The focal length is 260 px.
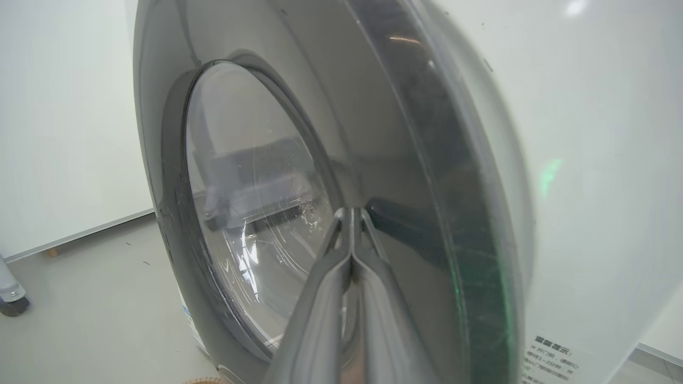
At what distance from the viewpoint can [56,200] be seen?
717 millimetres

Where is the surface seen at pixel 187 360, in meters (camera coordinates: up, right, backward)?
(-0.335, -0.336, -0.566)

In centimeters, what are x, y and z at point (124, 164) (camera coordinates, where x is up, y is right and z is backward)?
(14.5, -68.2, -81.8)

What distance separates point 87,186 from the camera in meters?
0.757

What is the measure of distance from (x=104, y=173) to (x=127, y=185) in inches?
2.95

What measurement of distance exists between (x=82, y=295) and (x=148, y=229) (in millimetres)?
370

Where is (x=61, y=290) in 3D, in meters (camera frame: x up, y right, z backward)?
(-0.234, -0.791, -0.707)

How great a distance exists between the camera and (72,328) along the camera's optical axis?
1.981 feet

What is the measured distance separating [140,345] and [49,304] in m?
0.331

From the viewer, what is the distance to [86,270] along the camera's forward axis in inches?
31.14

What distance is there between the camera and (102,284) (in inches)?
29.43

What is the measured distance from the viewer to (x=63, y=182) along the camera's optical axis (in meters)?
0.711

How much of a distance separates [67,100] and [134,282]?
572 mm

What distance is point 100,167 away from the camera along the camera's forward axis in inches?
30.18

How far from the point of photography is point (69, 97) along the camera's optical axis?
0.739m

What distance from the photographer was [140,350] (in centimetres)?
57.7
